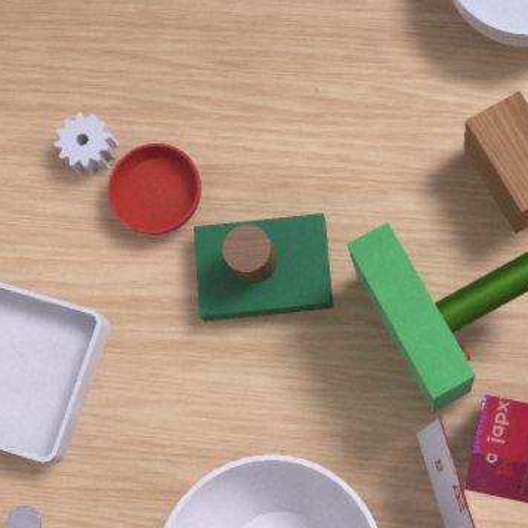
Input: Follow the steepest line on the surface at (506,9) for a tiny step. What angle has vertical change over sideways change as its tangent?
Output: ~0 deg.
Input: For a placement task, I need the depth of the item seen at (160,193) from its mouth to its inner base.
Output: ~1.4 centimetres.
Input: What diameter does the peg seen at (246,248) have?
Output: ~2.9 centimetres.
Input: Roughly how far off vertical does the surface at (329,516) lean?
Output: ~41 deg.
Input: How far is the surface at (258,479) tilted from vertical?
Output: ~33 deg.
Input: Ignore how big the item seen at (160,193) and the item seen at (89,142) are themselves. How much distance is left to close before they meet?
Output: ~0.9 centimetres.
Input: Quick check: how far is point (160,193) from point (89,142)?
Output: ~5.5 centimetres.
